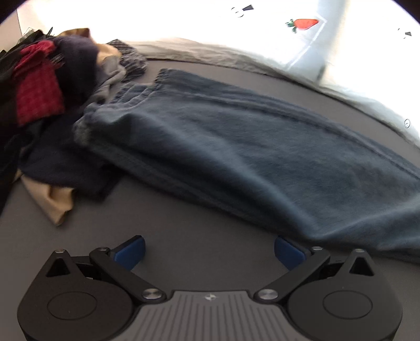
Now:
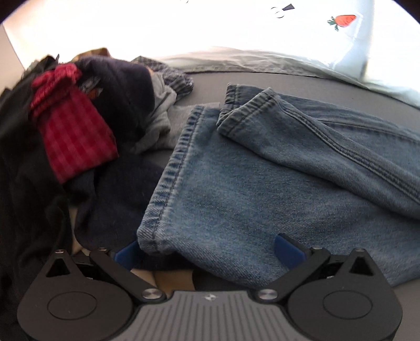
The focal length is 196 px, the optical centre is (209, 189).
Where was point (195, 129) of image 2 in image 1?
[117, 102]
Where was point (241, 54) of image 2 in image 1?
[201, 47]
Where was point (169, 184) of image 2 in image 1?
moved
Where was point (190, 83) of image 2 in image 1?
[143, 66]
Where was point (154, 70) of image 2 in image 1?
[123, 53]
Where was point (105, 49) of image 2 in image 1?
[88, 29]
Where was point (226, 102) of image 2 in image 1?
[155, 81]
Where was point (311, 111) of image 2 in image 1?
[227, 94]
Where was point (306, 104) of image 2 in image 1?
[226, 88]
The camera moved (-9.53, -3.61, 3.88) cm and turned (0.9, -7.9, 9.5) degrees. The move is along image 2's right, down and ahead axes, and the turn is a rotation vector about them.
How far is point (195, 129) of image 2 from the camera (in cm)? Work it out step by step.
In image 1: (117, 102)
Lens distortion: too large to triangulate
Depth ~ 20.6 cm
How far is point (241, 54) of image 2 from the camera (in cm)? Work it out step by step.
In image 1: (201, 47)
Lens distortion: too large to triangulate
Depth ~ 35.8 cm
